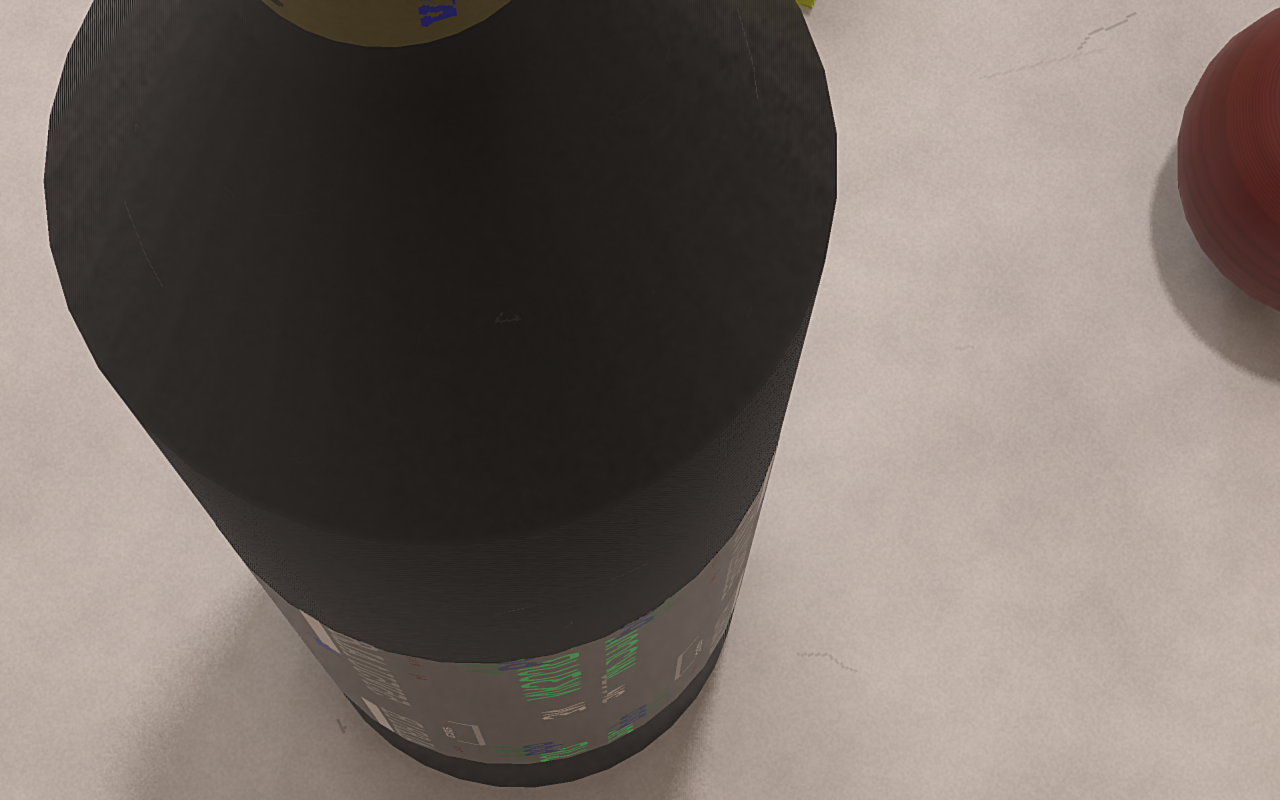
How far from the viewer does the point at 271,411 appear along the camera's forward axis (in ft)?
0.780

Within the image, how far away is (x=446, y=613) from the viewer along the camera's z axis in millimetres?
287

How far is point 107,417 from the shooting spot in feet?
1.615

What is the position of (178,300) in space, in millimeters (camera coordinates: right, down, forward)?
(-46, -10, 235)

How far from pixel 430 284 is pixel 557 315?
0.046 ft

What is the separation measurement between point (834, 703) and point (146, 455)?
152 mm

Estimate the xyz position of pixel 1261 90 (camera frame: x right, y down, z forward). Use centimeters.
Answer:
(12.0, -6.0, 45.3)

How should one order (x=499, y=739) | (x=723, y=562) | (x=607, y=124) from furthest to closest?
(x=499, y=739) > (x=723, y=562) > (x=607, y=124)

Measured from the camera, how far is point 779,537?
0.487m

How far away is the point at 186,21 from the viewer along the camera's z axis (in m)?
0.217

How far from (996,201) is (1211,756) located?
0.126 meters

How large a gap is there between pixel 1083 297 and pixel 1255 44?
6.8cm

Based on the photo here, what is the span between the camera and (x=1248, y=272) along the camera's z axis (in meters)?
0.466

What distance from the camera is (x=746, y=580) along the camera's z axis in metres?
0.484

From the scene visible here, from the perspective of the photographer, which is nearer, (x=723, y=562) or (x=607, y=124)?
(x=607, y=124)

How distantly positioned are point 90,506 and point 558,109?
29.9 cm

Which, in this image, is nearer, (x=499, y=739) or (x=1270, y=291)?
(x=499, y=739)

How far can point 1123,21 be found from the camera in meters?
0.519

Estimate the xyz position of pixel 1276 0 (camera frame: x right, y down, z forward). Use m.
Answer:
(0.141, -0.089, 0.520)

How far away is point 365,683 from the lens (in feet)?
1.224

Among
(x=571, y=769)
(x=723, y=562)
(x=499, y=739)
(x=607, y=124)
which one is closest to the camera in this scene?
(x=607, y=124)

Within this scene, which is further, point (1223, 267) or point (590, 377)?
point (1223, 267)

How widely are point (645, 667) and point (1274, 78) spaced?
0.180 metres
